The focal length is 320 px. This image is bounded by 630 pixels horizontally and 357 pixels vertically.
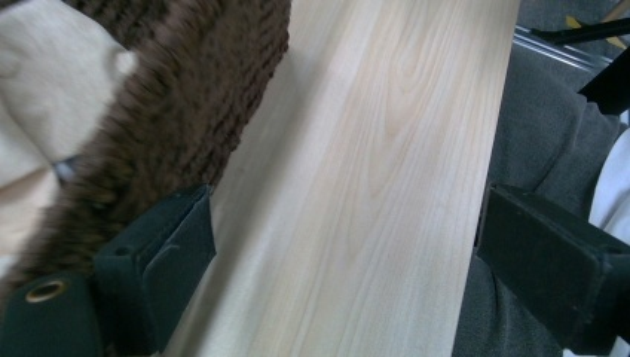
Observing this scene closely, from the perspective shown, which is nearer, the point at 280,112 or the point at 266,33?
the point at 266,33

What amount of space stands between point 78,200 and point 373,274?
148 millimetres

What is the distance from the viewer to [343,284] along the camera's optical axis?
17.7 cm

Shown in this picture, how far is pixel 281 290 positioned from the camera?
0.171 m

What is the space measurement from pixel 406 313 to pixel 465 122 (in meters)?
0.133

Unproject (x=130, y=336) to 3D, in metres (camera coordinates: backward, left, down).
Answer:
(-0.062, 0.036, 0.031)

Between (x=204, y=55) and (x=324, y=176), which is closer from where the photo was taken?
(x=204, y=55)

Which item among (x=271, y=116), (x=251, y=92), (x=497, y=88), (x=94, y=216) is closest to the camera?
(x=94, y=216)

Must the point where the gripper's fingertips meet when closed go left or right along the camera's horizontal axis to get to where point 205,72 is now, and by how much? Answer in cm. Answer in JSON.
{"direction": "left", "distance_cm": 4.7}

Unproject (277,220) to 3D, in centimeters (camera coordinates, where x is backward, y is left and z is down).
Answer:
(-18.2, 2.1, 2.4)

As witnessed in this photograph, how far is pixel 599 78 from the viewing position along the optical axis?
0.411 metres

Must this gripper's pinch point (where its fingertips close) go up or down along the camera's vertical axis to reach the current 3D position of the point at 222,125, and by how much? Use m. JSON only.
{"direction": "up", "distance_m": 0.031}

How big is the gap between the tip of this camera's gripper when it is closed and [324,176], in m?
0.082

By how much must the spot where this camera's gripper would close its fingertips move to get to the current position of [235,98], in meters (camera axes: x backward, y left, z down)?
(-0.042, 0.048, -0.045)

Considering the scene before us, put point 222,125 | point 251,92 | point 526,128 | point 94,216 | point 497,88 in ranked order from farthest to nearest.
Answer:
point 526,128
point 497,88
point 251,92
point 222,125
point 94,216

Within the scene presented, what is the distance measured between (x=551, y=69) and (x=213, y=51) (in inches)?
53.78

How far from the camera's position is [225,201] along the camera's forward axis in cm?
18.0

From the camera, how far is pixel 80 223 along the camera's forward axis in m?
0.076

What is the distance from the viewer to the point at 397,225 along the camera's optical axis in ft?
0.631

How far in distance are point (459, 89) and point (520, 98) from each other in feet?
0.399

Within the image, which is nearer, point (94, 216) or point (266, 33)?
point (94, 216)

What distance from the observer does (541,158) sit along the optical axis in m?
0.302

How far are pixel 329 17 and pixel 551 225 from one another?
20.8 centimetres

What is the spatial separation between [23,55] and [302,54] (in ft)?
0.502

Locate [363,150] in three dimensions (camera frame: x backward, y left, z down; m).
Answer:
(-0.203, -0.031, -0.017)

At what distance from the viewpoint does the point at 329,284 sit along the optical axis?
6.93 inches

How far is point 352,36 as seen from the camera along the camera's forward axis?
22.9 centimetres
